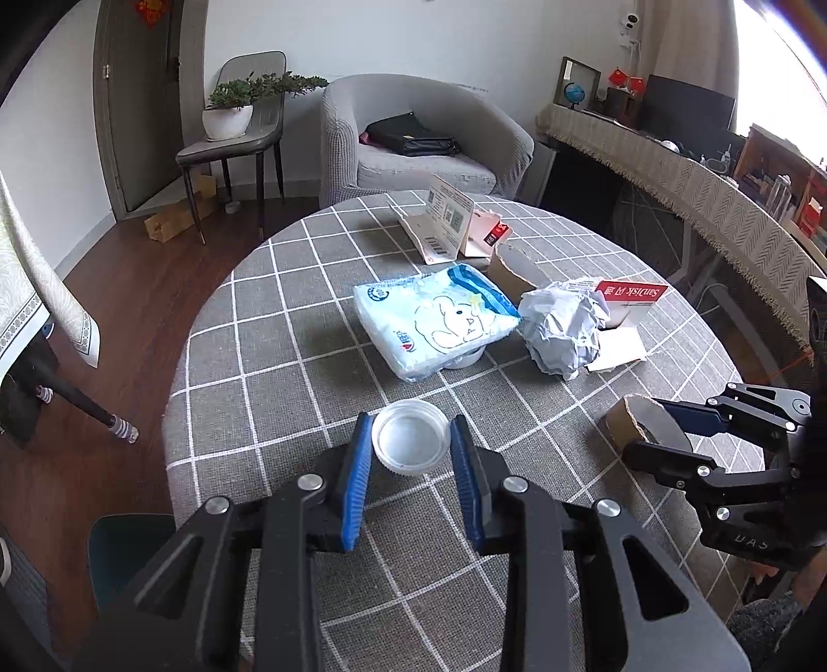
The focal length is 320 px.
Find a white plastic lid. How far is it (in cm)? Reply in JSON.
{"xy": [412, 432], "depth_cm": 12.3}
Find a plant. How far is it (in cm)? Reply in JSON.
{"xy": [279, 85], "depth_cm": 88.8}
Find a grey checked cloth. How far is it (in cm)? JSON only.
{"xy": [279, 365], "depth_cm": 15.5}
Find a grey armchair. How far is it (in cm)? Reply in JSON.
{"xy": [498, 150], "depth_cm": 94.7}
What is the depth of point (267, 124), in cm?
106.0
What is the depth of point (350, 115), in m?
0.734
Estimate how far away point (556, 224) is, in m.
0.337
